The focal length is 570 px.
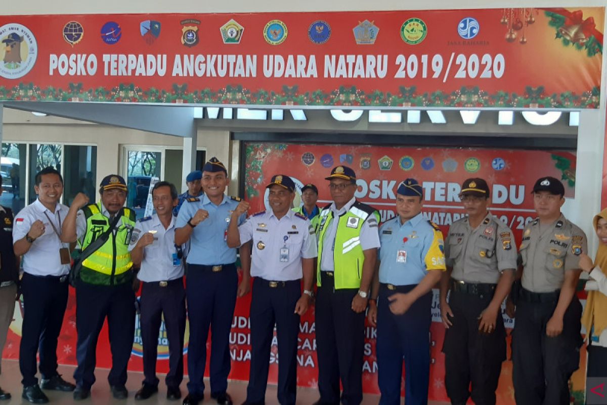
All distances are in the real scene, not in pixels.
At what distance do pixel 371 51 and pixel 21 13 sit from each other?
8.65 feet

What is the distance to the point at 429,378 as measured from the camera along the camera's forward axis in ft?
13.7

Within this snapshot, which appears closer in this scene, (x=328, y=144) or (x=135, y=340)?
(x=135, y=340)

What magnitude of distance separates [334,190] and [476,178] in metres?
0.99

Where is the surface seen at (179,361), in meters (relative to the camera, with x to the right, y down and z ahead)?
(-0.92, 1.18, 4.24)

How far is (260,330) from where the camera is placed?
13.3 feet

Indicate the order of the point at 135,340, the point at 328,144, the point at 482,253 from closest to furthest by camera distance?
1. the point at 482,253
2. the point at 135,340
3. the point at 328,144

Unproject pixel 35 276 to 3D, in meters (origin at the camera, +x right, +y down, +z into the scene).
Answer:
(-1.94, 0.54, 4.13)

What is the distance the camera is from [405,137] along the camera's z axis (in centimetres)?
749

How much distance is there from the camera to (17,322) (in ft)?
16.5

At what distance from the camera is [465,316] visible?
3854 millimetres

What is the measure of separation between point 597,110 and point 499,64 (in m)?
0.65

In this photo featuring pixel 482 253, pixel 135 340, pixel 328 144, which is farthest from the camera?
pixel 328 144

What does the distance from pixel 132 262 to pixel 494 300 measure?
101 inches

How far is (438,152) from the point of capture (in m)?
7.38

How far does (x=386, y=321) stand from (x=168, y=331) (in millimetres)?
1606

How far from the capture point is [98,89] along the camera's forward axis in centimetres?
404

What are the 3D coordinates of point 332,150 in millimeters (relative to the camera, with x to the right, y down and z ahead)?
(396, -725, 7910)

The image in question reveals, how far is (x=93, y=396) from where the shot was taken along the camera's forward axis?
4328 millimetres

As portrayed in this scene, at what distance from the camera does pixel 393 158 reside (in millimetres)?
7570

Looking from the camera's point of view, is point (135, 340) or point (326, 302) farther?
point (135, 340)

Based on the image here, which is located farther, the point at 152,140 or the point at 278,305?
the point at 152,140

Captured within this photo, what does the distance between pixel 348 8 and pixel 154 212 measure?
2.26m
